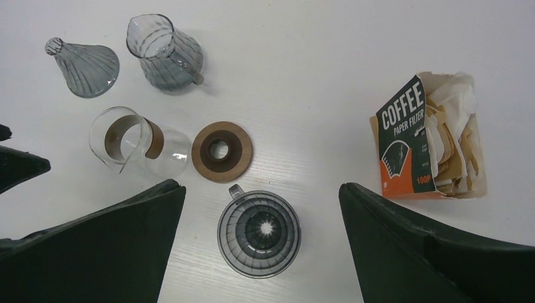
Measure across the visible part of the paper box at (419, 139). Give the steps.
True span ≈ 13.9 cm
Edges: (376, 146), (478, 130)
Apparent span = √((478 - 376)² + (146 - 130)²) = 103 px
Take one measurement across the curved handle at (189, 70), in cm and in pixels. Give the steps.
True span ≈ 6.3 cm
Edges: (172, 52), (201, 83)
Apparent span = √((201 - 172)² + (83 - 52)²) = 42 px
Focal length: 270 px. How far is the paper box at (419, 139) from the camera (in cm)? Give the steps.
Depth = focal length · true span / apparent span = 270 · 13.9 / 103 = 36.4 cm
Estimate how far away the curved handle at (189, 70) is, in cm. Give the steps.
Depth = focal length · true span / apparent span = 270 · 6.3 / 42 = 40.5 cm
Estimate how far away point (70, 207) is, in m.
0.464
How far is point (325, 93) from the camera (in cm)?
45.1
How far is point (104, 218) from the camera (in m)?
0.087
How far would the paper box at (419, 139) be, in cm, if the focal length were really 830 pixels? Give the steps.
Depth = focal length · true span / apparent span = 830 · 13.9 / 103 = 112.0 cm
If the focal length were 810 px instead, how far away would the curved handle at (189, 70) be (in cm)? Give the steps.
Depth = focal length · true span / apparent span = 810 · 6.3 / 42 = 121.5 cm
